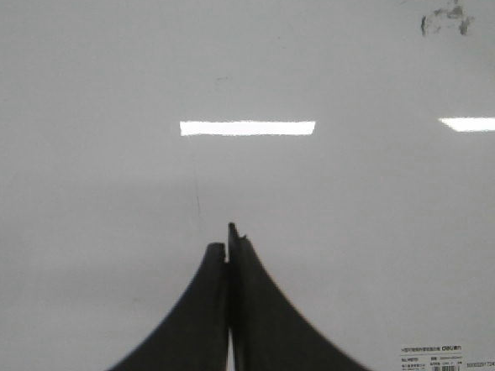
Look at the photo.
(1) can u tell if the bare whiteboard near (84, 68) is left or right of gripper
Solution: Easy: left.
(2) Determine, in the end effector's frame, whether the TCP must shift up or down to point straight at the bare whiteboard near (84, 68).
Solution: Go up.
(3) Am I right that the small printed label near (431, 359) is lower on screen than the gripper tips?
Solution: Yes.
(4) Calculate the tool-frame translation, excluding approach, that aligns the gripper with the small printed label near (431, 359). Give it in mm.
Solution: It's 169 mm right and 207 mm down.
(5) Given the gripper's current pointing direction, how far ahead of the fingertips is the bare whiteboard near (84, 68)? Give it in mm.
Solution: Around 223 mm forward.
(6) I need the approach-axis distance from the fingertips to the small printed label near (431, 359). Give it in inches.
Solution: Estimated 7 in.
